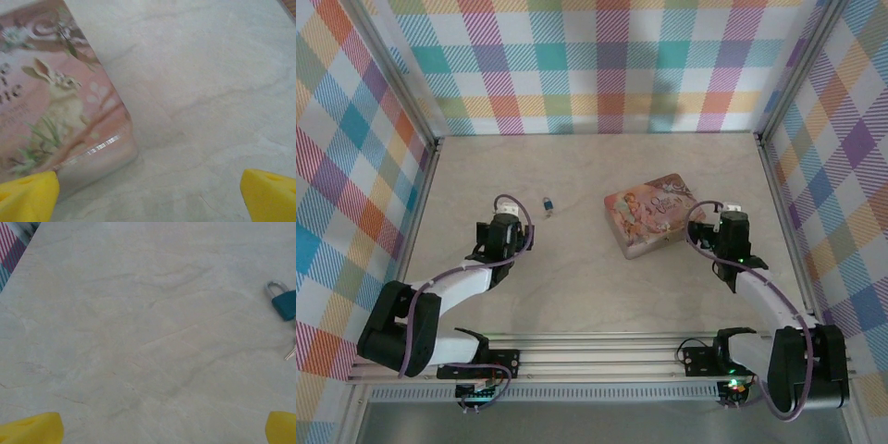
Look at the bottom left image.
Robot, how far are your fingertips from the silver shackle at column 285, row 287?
That's about 8 in.
